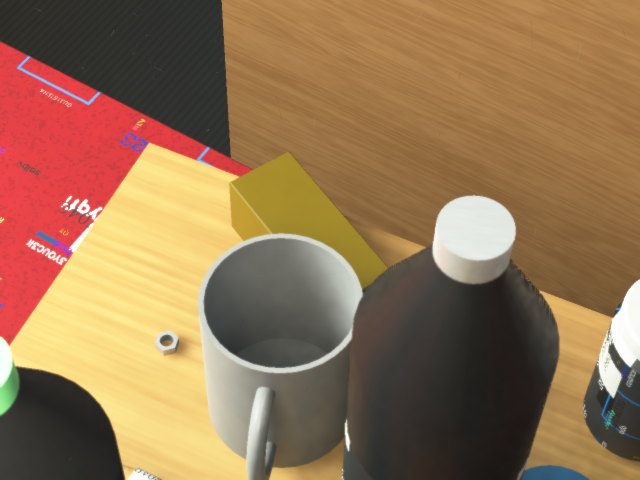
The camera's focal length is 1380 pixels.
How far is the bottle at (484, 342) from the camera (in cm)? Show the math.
Physical size ≈ 8.7 cm
Edges: (352, 333), (559, 348)
Apparent size = √((559 - 352)² + (348 - 333)²) = 208 px
Depth = focal length · physical size / apparent size = 1380 · 8.7 / 208 = 57.7 cm
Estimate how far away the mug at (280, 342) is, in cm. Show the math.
Physical size ≈ 13.9 cm
Edges: (280, 234), (280, 467)
Apparent size = 467 - 234 = 233 px
Depth = focal length · physical size / apparent size = 1380 · 13.9 / 233 = 82.3 cm
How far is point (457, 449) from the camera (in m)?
0.575
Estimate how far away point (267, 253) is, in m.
0.772
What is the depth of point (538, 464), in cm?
80.6
